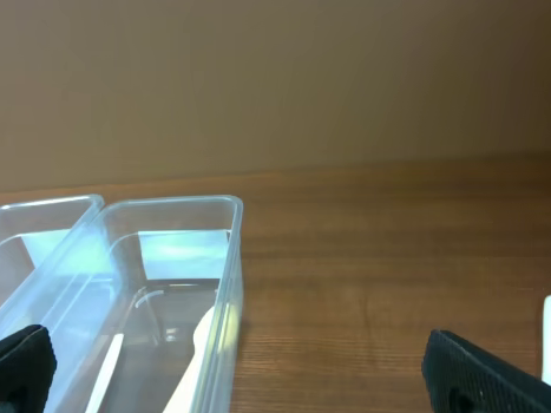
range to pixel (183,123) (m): 0.56
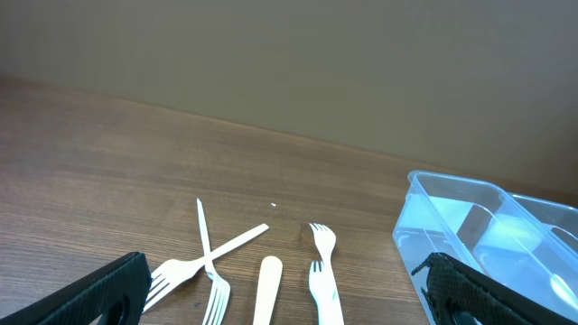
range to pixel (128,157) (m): 0.39
